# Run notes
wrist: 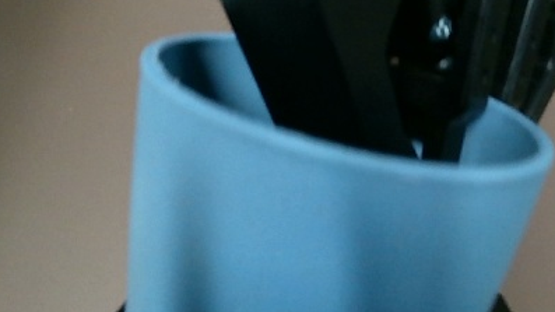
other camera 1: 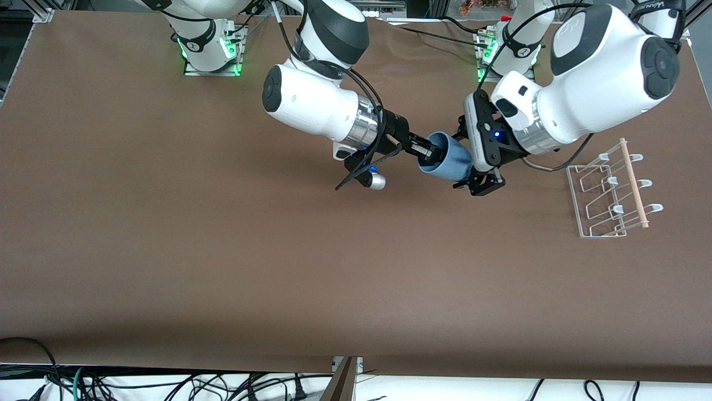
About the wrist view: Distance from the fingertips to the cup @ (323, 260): 79 mm.
